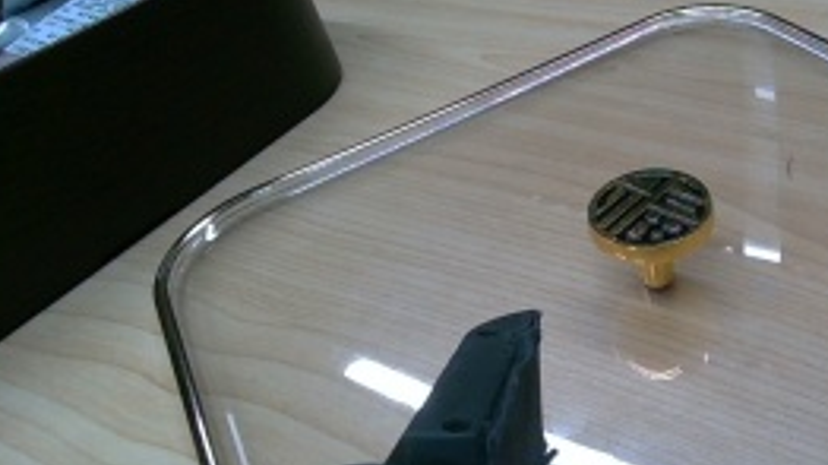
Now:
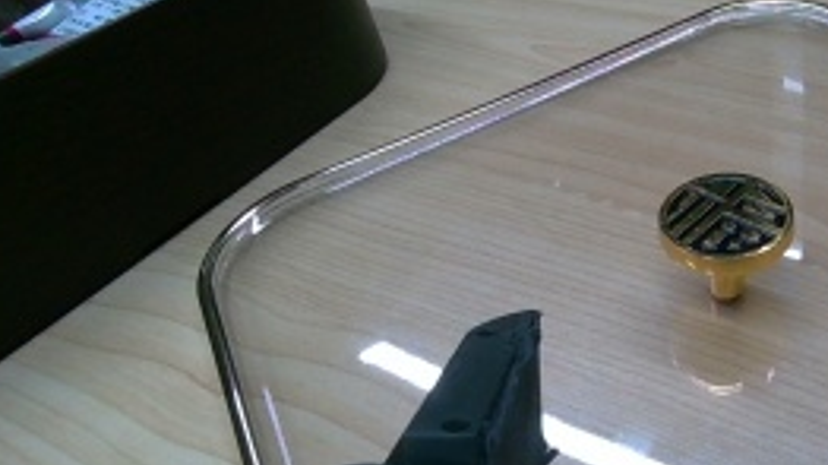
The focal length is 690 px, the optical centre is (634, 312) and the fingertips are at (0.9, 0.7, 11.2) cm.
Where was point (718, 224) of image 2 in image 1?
[642, 216]
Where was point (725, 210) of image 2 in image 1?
[649, 203]
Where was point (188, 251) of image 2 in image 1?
[144, 259]
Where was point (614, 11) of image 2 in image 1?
[562, 20]
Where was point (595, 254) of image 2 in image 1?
[536, 250]
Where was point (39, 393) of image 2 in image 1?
out of view
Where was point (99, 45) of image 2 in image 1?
[51, 62]
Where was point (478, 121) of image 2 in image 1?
[429, 128]
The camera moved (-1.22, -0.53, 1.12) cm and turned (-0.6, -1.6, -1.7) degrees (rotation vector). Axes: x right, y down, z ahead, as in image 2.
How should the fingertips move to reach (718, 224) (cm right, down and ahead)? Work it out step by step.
Same point in image 1: (642, 216)
Lens distortion: small
With the camera's turn undone = (642, 216) rotated by (0.6, 1.6, 1.7) degrees = (664, 209)
Shift in x = 664 − 718 = -54 px
Pixels from centre = 664 − 634 = 30 px
Depth = (focal length × move right − pixels from centre × move ahead) / shift = (690 × (-1.22) − 30 × 1.12) / (-54) = (-841.8 − 33.6) / (-54) = -875.4 / (-54) = 16.2 cm
Right of the camera = (x − centre x) × depth / focal length = (718 − 634) × 16.2 / 690 = 2.0 cm
Down from the camera = (y − centre y) × depth / focal length = (224 − 312) × 16.2 / 690 = -2.1 cm
Offset = (right, down, depth) − fingertips = (2.0, -2.1, 16.2) − (0.9, 0.7, 11.2) = (1.1, -2.8, 5.0) cm
Between the fingers? no
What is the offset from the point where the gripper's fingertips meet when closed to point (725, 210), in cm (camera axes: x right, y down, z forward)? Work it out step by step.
Same point in image 1: (649, 203)
Lens distortion: small
With the camera's turn undone = (649, 203) rotated by (0.6, 1.6, 1.7) degrees = (672, 196)
Shift in x = 672 − 725 = -53 px
Pixels from centre = 672 − 634 = 38 px
Depth = (focal length × move right − pixels from centre × move ahead) / shift = (690 × (-1.22) − 38 × 1.12) / (-53) = (-841.8 − 42.56) / (-53) = -884.36 / (-53) = 16.7 cm
Right of the camera = (x − centre x) × depth / focal length = (725 − 634) × 16.7 / 690 = 2.2 cm
Down from the camera = (y − centre y) × depth / focal length = (210 − 312) × 16.7 / 690 = -2.5 cm
Offset = (right, down, depth) − fingertips = (2.2, -2.5, 16.7) − (0.9, 0.7, 11.2) = (1.3, -3.2, 5.5) cm
Between the fingers? no
